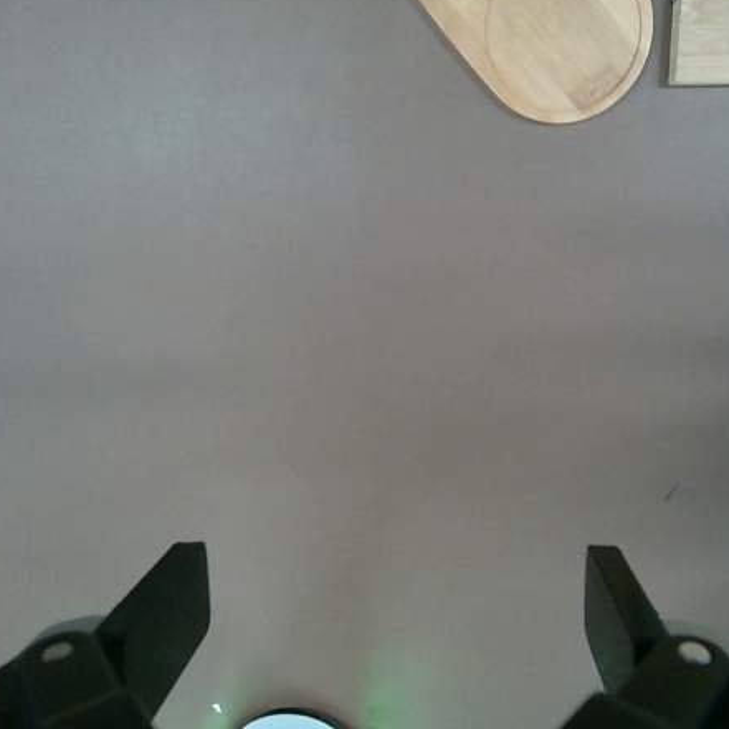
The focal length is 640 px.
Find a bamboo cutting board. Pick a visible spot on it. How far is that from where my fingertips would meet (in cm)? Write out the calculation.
Where the fingertips would meet: at (396, 581), depth: about 16.4 cm
Bamboo cutting board: at (547, 14), depth: about 48.6 cm
Forward = object depth - fingertip depth = 48.6 - 16.4 = 32.2 cm
Right of the fingertips: about 9.5 cm
Down from the fingertips: about -31.0 cm
Straight-line distance = sqrt(forward^2 + right^2 + down^2) = sqrt(32.2^2 + 9.5^2 + (-31.0)^2) = 45.7 cm
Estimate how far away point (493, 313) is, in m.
0.558
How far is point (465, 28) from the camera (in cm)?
48.9
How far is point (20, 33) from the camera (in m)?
0.507
